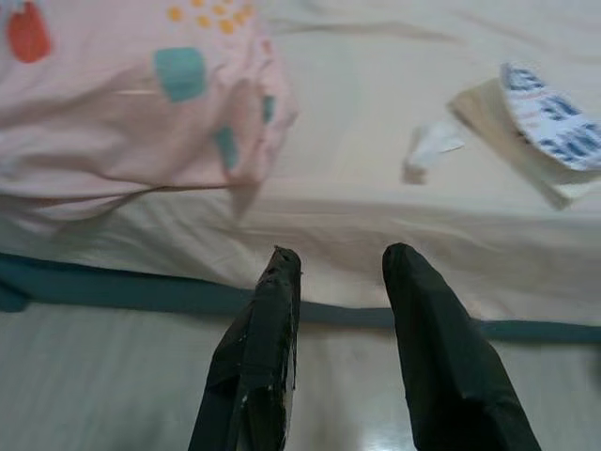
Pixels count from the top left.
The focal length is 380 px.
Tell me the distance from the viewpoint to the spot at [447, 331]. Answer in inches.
roughly 2.7 inches

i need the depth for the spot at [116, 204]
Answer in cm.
roughly 35.1 centimeters

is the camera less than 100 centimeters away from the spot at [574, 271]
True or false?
true

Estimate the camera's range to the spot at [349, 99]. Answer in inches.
roughly 18.5 inches

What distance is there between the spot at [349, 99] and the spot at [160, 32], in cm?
roughly 23.5 centimeters

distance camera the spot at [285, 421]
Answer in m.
roughly 0.071 meters

